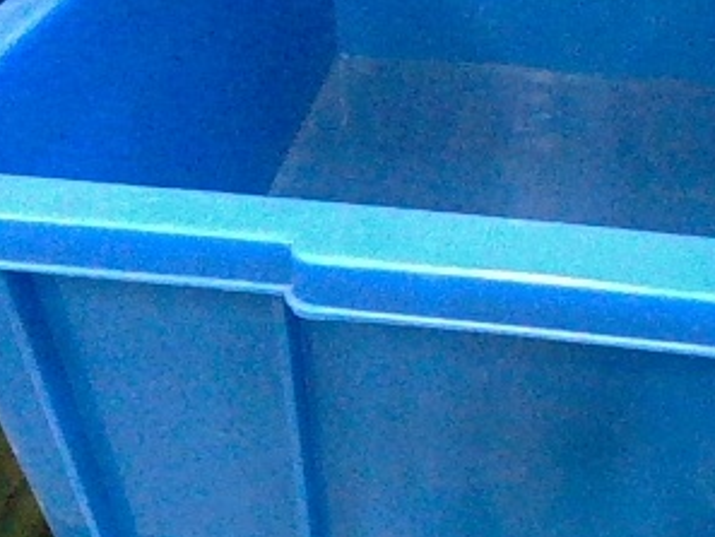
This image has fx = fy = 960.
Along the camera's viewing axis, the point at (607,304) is 18 centimetres out.
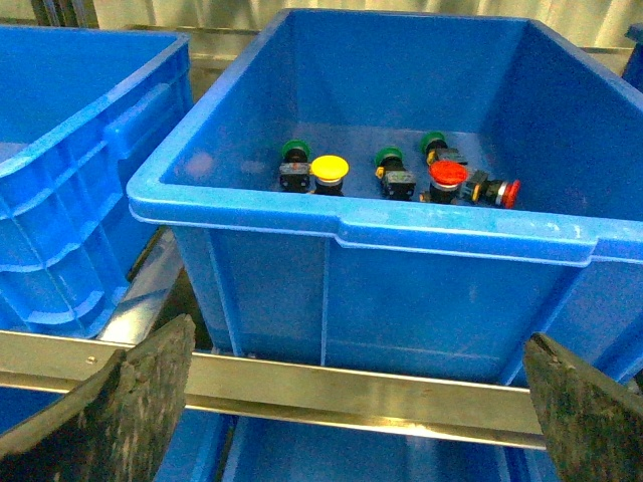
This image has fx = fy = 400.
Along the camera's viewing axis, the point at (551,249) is 18 centimetres out.
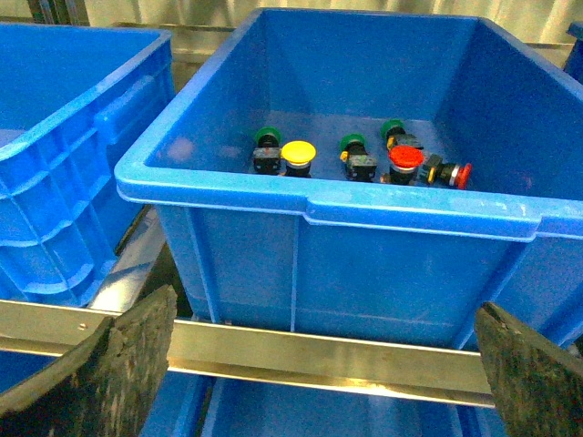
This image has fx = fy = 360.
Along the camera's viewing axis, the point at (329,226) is 21 centimetres out.
